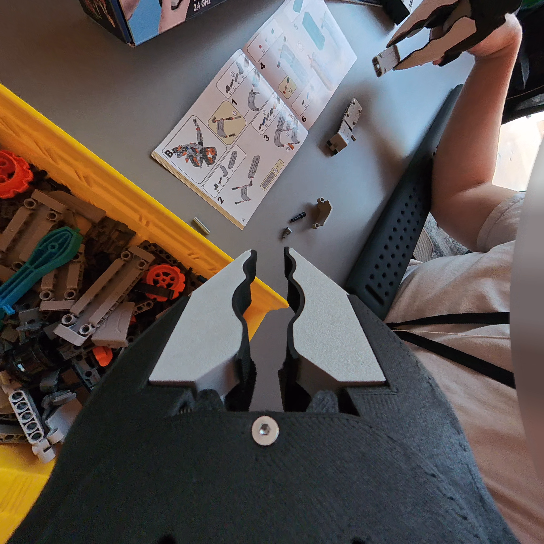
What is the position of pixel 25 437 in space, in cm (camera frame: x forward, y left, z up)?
(17.5, 18.9, -12.7)

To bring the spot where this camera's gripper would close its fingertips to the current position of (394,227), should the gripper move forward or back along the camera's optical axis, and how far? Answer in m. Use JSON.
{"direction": "forward", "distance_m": 0.259}

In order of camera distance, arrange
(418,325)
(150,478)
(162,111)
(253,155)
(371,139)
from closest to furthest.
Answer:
(150,478) < (162,111) < (253,155) < (418,325) < (371,139)

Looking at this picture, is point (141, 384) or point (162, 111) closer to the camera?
point (141, 384)

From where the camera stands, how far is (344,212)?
381 millimetres

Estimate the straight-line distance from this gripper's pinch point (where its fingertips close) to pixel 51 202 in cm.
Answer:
18.1

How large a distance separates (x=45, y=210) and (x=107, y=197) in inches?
2.25

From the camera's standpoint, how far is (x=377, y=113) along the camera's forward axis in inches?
16.20

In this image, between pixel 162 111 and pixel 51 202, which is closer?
pixel 51 202

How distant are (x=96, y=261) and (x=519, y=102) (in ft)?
5.19

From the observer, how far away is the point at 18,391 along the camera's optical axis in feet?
0.53

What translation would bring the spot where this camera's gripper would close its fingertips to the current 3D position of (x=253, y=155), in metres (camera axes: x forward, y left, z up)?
(0.135, 0.023, 0.133)

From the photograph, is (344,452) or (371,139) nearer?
(344,452)

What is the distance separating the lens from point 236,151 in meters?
0.28

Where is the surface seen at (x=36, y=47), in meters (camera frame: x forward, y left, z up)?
(0.193, 0.199, 0.190)

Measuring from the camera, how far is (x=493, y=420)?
0.803 ft

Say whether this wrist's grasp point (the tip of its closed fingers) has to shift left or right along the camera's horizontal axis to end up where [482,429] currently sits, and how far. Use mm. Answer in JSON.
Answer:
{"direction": "right", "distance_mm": 227}

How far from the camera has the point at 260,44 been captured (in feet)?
0.94

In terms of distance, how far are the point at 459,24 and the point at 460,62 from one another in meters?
0.36

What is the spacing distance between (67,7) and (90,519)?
353mm

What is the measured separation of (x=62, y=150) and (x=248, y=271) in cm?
14.1

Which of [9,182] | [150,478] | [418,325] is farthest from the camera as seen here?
[418,325]

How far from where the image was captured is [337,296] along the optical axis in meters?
0.09

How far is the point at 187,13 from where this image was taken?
222mm

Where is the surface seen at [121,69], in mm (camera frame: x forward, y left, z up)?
(222, 147, 197)

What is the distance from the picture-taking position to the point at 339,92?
0.36 metres
